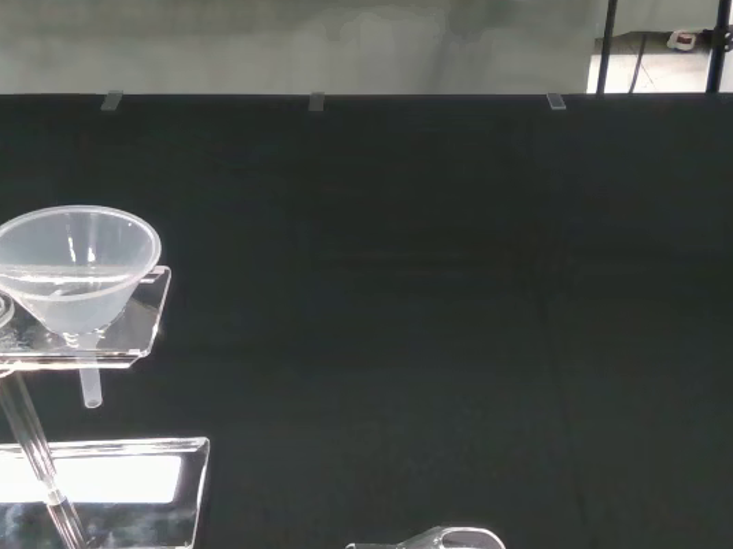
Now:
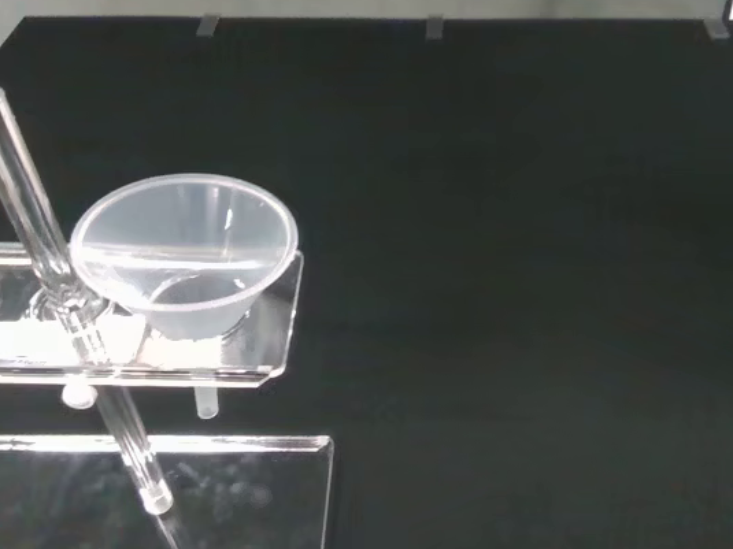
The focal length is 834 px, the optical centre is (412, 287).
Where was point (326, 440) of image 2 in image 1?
[204, 440]
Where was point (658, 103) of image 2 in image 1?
[503, 164]
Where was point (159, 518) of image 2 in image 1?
[54, 508]
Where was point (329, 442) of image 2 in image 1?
[206, 442]
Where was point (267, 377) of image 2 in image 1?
[137, 358]
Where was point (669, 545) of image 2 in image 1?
[485, 508]
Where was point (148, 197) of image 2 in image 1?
[42, 225]
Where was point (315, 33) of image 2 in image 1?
[210, 107]
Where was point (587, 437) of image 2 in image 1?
[425, 429]
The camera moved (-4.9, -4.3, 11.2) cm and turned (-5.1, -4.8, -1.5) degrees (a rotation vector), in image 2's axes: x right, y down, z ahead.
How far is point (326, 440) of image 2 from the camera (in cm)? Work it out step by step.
In image 1: (204, 440)
Lens distortion: small
Without the rotation = (204, 440) rotated by (5.1, 4.8, 1.5) degrees = (276, 358)
Disparity in y = 358 - 440 = -82 px
Pixels from centre = 358 - 287 = 71 px
Depth = (focal length × move down - pixels from centre × move ahead) / disparity = (834 × (-4.3) - 71 × 11.2) / (-82) = (-3586.2 - 795.2) / (-82) = -4381.4 / (-82) = 53.4 cm
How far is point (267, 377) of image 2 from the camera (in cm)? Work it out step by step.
In image 1: (137, 358)
Lens distortion: small
Without the rotation = (137, 358) rotated by (5.1, 4.8, 1.5) degrees = (213, 277)
Disparity in y = 277 - 377 = -100 px
Pixels from centre = 277 - 287 = -10 px
Depth = (focal length × move down - pixels from centre × move ahead) / disparity = (834 × (-4.3) - (-10) × 11.2) / (-100) = (-3586.2 - (-112)) / (-100) = -3474.2 / (-100) = 34.7 cm
